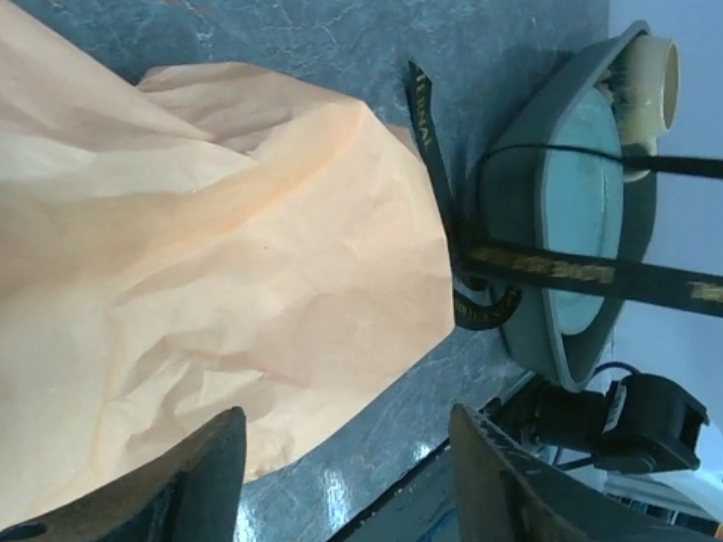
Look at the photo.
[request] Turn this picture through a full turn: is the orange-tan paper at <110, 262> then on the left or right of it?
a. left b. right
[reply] a.
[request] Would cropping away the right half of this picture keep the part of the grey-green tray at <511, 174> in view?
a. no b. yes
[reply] a.
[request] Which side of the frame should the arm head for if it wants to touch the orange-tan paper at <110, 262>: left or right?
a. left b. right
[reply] a.
